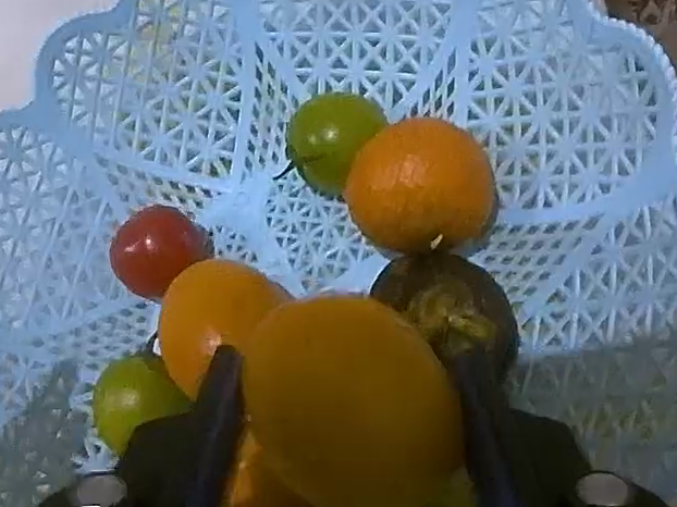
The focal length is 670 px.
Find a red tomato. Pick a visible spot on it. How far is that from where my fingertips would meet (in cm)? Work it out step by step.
Where the fingertips would meet: pixel (351, 383), depth: about 12.9 cm
Red tomato: pixel (158, 248), depth: about 19.4 cm
Ahead = object depth - fingertip depth = 19.4 - 12.9 = 6.5 cm
Right of the fingertips: about -5.7 cm
Down from the fingertips: about -2.2 cm
Distance = sqrt(ahead^2 + right^2 + down^2) = sqrt(6.5^2 + (-5.7)^2 + (-2.2)^2) = 8.9 cm
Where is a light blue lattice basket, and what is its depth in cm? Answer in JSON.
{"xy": [354, 9], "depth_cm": 20.1}
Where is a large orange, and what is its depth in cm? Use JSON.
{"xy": [354, 411], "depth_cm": 9.8}
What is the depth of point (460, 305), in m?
0.159
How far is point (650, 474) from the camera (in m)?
0.110
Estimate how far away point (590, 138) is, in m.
0.162
